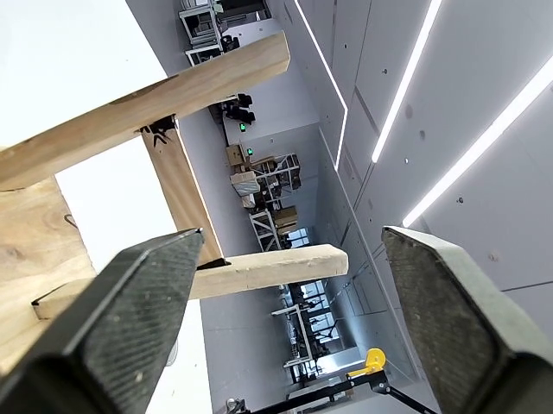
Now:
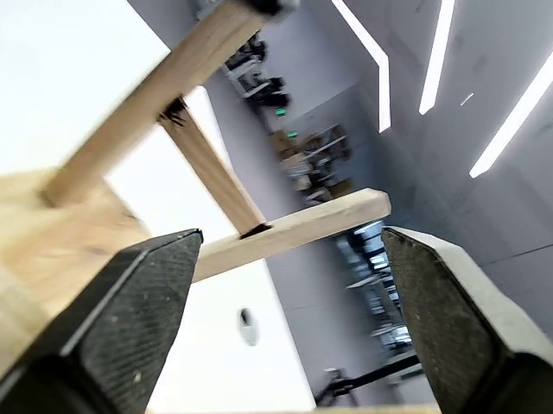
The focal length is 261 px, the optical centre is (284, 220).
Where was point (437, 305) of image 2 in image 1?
on the gripper
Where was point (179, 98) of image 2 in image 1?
moved
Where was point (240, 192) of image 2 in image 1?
moved
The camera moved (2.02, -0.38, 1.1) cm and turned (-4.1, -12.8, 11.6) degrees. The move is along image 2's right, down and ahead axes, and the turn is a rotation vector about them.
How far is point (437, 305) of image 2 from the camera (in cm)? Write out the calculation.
In image 1: it moves with the camera, so can't triangulate
Estimated depth ~ 6.6 cm
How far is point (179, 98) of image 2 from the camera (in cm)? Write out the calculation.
In image 1: it moved, so can't triangulate
Estimated depth ~ 15.2 cm
